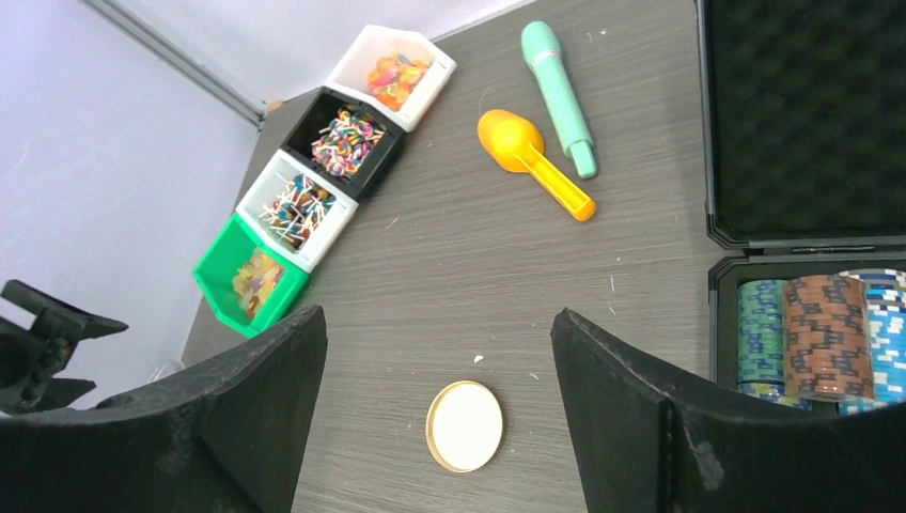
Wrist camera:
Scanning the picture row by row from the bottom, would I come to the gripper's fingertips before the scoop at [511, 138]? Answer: Yes.
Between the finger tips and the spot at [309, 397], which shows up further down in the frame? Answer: The spot at [309, 397] is further down in the frame.
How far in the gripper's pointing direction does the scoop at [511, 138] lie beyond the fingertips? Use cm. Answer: Roughly 36.0 centimetres ahead of the tips.
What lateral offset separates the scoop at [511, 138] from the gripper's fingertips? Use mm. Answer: It comes to 76 millimetres to the right.
